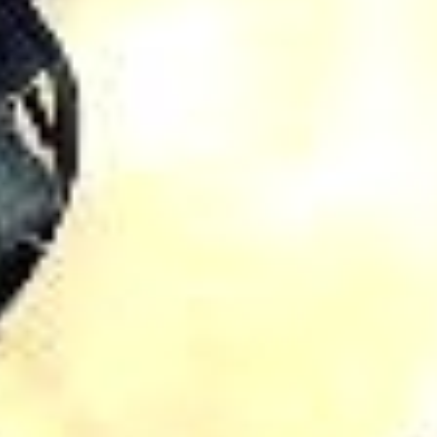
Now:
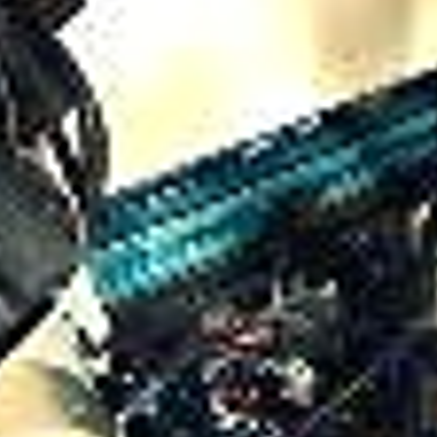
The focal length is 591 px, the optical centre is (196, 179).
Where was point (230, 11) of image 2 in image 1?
[322, 366]
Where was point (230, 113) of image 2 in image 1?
out of view
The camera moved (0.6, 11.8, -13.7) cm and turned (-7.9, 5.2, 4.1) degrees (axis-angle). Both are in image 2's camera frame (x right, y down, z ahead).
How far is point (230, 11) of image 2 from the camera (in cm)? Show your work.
In image 1: (322, 366)
Lens distortion: too large to triangulate
Depth by eye ≈ 30.8 cm
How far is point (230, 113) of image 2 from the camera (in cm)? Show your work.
In image 1: out of view, so can't triangulate
Depth by eye ≈ 33.4 cm
